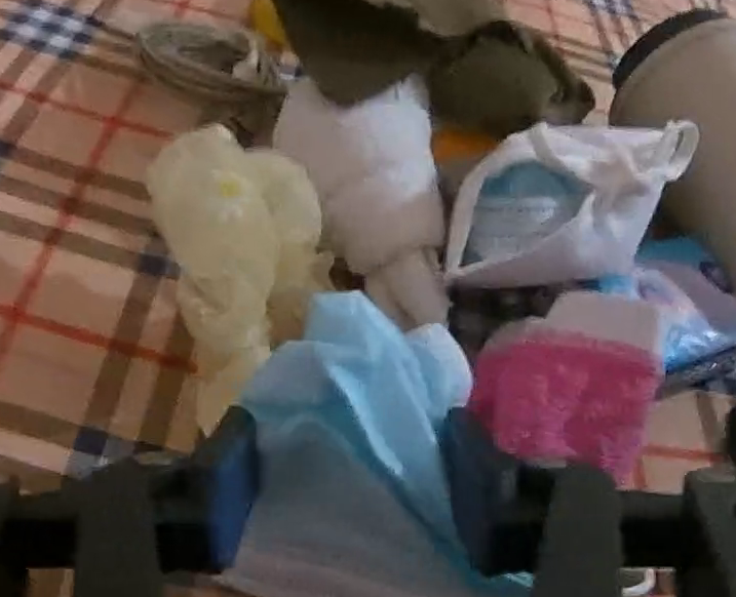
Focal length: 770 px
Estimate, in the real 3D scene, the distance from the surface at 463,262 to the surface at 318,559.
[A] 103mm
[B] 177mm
[A]
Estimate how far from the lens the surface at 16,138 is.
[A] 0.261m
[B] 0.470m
[A]
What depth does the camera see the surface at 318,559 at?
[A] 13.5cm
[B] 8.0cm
[A]
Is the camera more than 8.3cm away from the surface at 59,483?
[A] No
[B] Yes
[B]
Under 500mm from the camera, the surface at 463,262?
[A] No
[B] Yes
[B]
